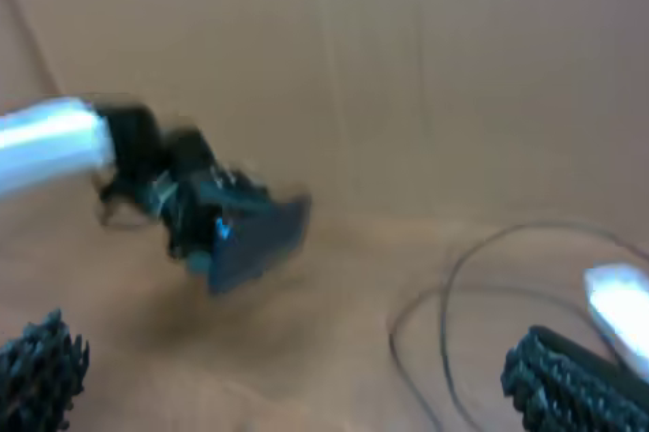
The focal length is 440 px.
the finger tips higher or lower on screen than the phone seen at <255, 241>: Lower.
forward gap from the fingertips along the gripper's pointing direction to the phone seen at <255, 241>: 30 centimetres.
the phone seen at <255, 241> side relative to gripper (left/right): Left.
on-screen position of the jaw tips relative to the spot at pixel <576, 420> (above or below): Above.
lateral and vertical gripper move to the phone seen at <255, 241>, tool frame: Left by 5 centimetres; down by 16 centimetres.
